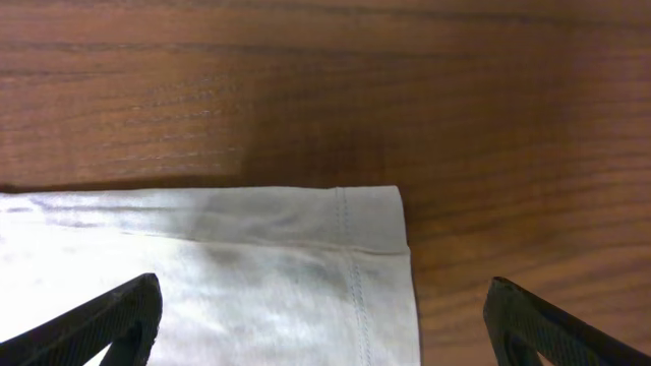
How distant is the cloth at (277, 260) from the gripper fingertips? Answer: 3.2 cm
